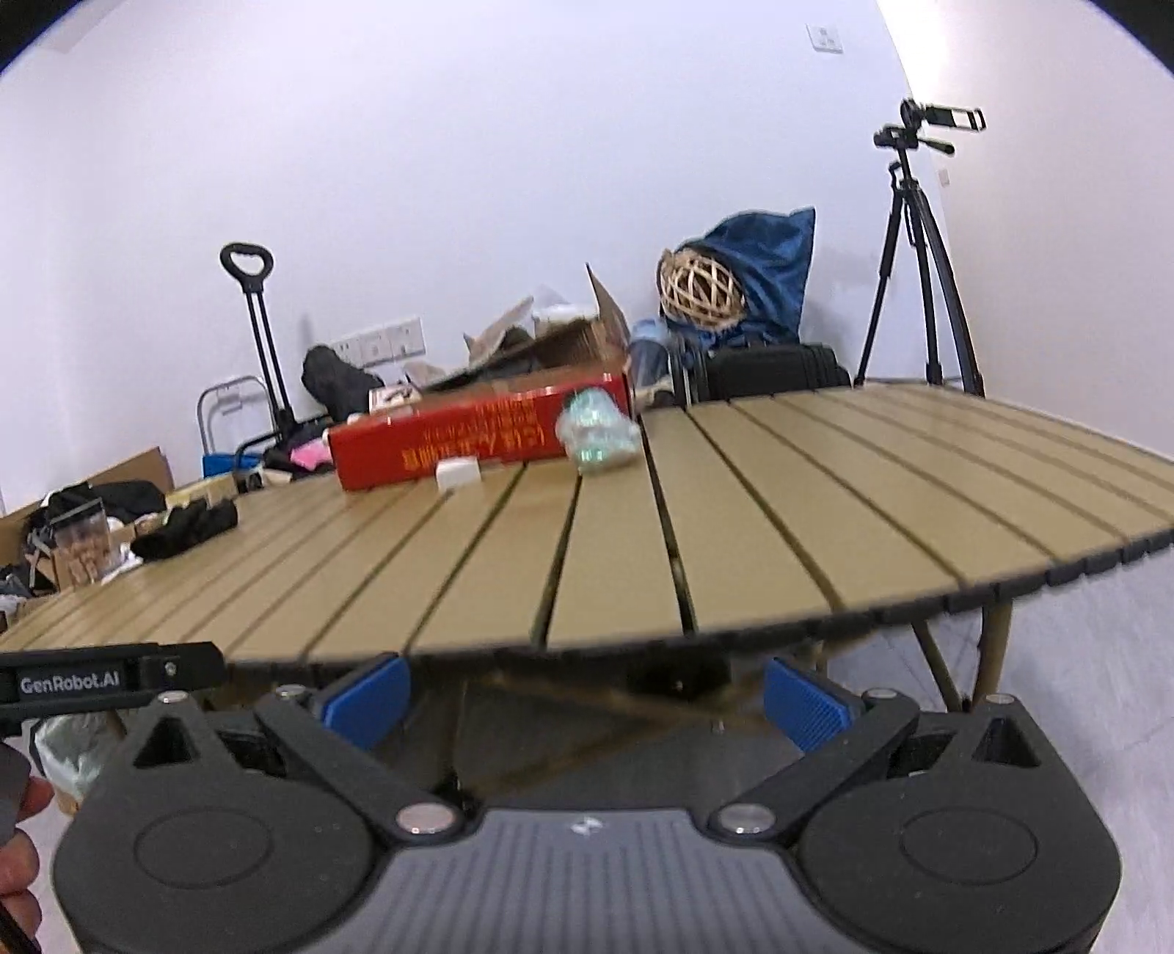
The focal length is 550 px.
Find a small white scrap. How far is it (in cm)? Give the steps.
Pixel: (458, 472)
Endpoints: (435, 479), (480, 468)
Span in the image = √((480 − 435)² + (479 − 468)²) = 46 px
Actual span ≈ 4.3 cm
Depth = focal length × actual span / span in the image = 550 × 4.3 / 46 = 51.4 cm
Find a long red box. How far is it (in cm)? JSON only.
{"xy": [476, 436], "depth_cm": 53.5}
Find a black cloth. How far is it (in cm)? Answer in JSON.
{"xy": [187, 530], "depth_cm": 50.2}
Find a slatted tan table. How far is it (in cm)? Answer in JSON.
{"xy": [807, 514], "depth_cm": 28.9}
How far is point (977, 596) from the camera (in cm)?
18.5
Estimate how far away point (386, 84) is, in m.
1.013
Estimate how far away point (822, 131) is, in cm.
102.3
